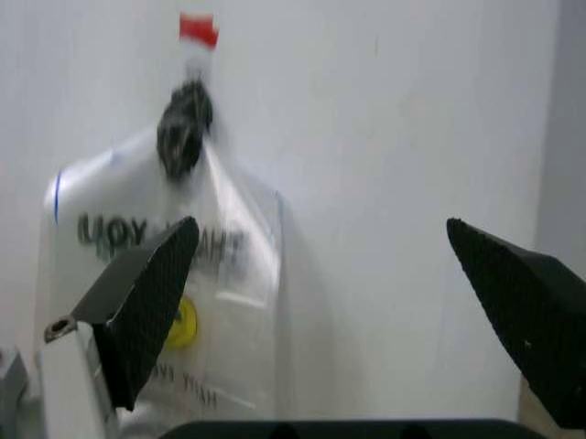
Query: how far away is the matching bag located at (236, 325) from the camera in this shot
A rough figure will do.
Result: 14 inches
Query: What is the Euclidean distance between the spot at pixel (244, 413) and the matching bag located at (236, 325)? A rough figure will do.
Result: 3 inches
Query: Which is the closer of the two, the spot at pixel (480, 326) or the spot at pixel (244, 413)?
Result: the spot at pixel (244, 413)
Query: Depth of the spot at pixel (333, 239) from the viewer? A rough figure will do.
Result: 17 inches
Query: How far from the camera would you say the spot at pixel (254, 167) is? A rough figure will do.
Result: 17 inches
